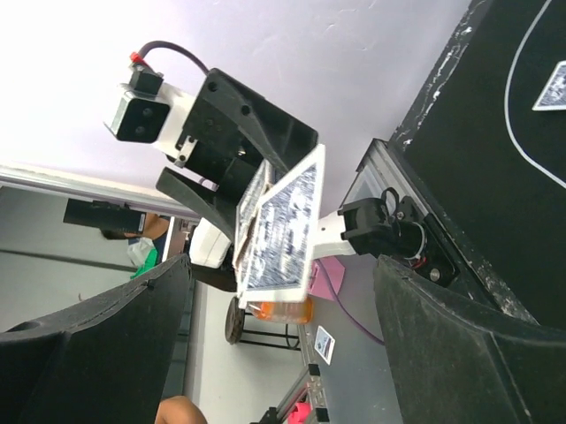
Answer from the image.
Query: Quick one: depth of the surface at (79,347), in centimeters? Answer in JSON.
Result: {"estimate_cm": 6.8}
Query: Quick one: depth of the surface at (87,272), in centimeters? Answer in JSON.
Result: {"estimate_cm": 292.1}
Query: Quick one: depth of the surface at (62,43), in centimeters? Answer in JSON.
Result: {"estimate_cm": 62.1}
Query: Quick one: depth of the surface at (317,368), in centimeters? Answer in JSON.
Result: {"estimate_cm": 87.6}
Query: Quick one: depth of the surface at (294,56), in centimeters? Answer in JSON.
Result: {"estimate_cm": 68.2}
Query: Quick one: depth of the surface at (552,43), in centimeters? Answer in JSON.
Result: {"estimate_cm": 43.8}
